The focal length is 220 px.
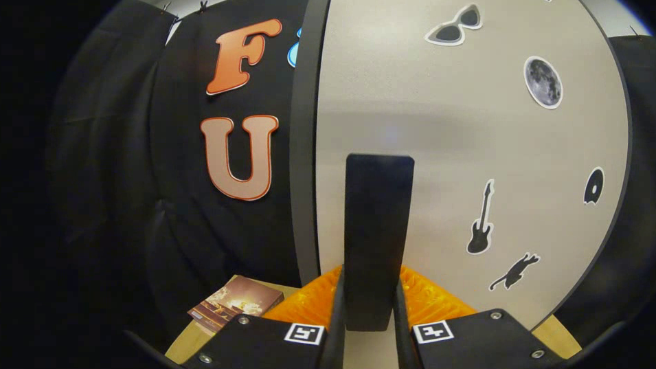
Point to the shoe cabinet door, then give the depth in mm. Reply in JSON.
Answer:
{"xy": [460, 144], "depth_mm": 106}

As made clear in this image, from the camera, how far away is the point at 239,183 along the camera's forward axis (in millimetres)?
704

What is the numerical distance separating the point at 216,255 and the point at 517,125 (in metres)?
0.986

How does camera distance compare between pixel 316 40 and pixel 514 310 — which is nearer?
pixel 316 40

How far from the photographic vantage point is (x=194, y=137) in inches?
28.16

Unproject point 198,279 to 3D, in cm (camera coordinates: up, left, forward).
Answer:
(-48.5, 60.9, 80.5)

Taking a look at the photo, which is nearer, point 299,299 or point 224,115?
point 299,299

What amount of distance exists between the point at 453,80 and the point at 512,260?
153 millimetres

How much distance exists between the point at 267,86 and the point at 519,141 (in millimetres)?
681

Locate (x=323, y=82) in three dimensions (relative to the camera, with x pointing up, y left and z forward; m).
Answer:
(0.063, 0.004, 0.111)

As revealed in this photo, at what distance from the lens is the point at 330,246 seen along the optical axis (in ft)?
0.443

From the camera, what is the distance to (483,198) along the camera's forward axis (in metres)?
0.111

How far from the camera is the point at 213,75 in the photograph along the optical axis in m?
0.652

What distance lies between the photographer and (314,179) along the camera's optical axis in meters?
0.126

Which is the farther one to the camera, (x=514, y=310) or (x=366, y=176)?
(x=514, y=310)

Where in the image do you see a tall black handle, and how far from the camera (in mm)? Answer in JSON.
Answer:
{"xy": [378, 227], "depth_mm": 99}

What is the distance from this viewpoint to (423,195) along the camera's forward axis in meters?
0.118

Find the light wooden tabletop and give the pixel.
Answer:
(185, 344)

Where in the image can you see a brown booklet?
[237, 302]

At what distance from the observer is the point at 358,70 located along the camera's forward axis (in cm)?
10.6

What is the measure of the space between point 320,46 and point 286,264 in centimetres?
76.0
